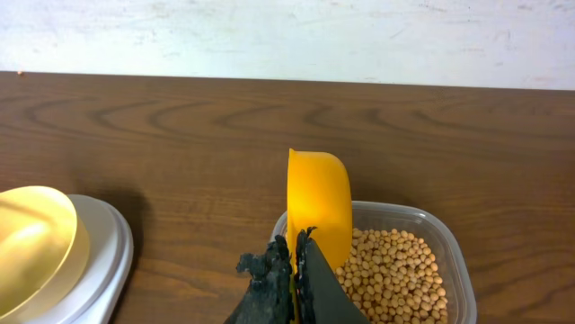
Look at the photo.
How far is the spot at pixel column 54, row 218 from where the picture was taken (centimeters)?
27.7 centimeters from the camera.
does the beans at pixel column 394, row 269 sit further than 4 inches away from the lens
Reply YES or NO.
YES
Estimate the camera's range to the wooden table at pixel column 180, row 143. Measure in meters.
About 0.415 meters.
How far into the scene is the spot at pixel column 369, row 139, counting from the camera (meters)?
Around 0.425 meters.
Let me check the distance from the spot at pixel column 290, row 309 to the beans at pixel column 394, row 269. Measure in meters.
Close to 0.230 meters.
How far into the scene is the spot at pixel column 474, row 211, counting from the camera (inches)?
14.0 inches, roughly.
